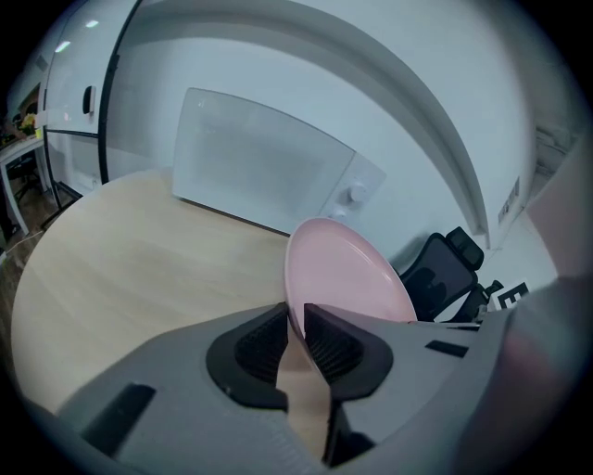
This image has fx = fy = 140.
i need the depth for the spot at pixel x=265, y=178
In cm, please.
approx. 26.8 cm
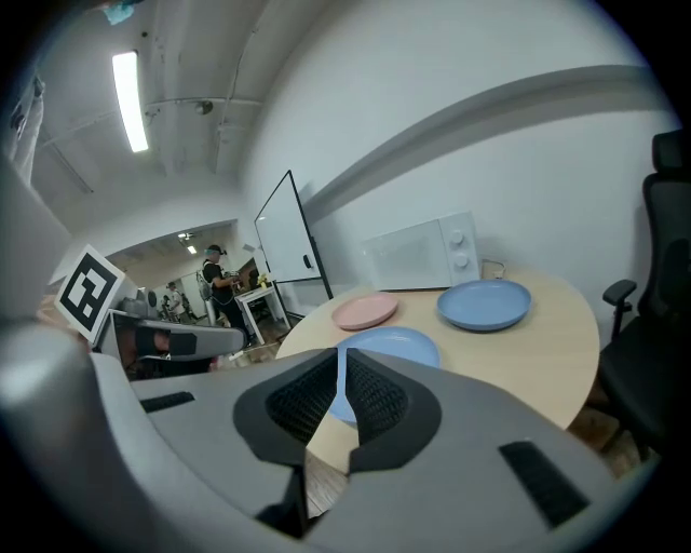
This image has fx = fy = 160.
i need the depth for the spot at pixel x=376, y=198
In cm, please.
approx. 104.9 cm
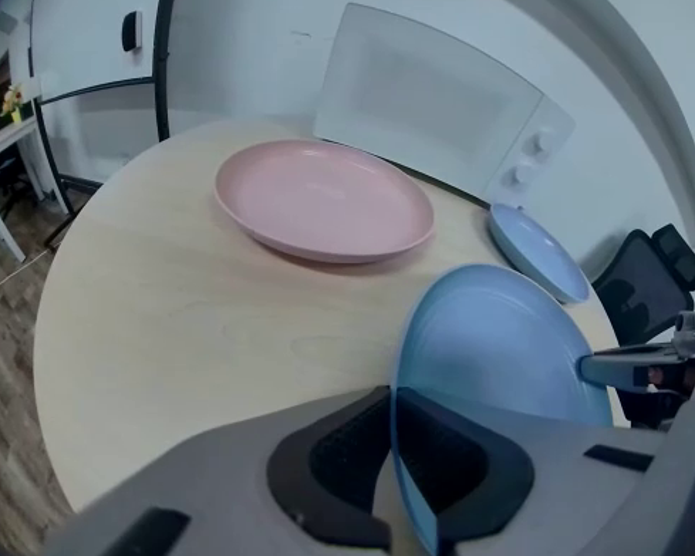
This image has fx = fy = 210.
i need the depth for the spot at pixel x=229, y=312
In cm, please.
approx. 14.9 cm
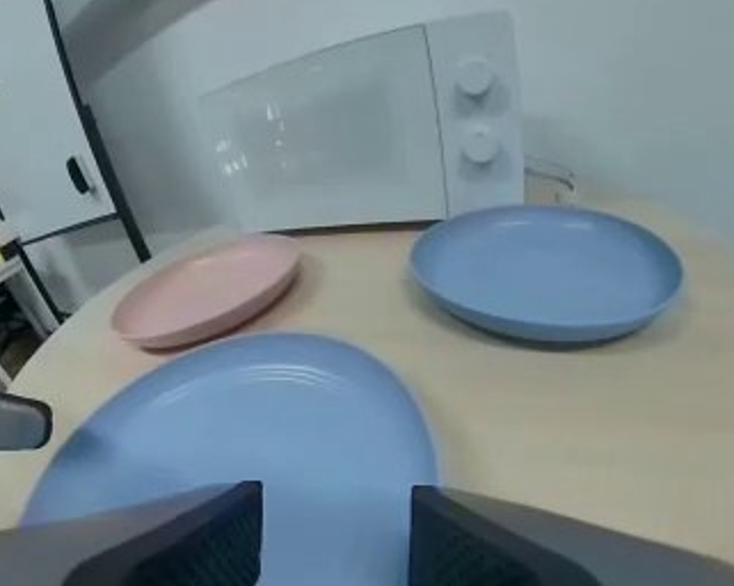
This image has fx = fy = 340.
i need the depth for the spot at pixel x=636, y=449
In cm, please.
approx. 15.6 cm
